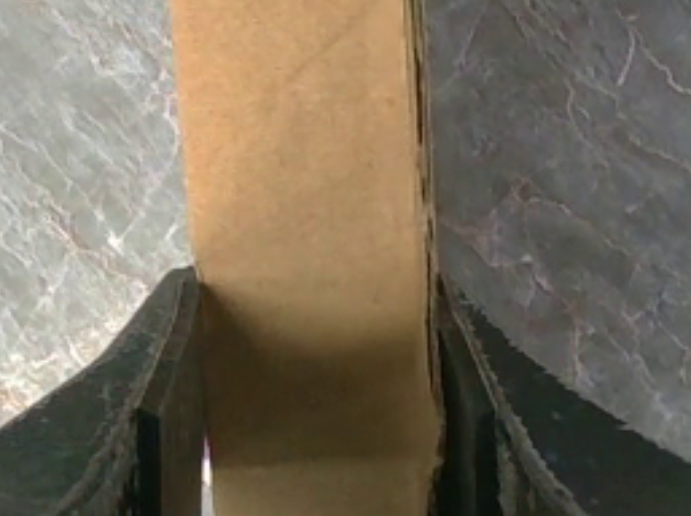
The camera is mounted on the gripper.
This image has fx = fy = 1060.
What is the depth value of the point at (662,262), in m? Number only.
0.262
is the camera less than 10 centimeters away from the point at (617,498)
yep
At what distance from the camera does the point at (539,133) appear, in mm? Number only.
256
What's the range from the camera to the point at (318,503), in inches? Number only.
5.4
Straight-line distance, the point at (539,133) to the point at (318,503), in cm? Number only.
14.3
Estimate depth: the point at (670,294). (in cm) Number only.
26.4
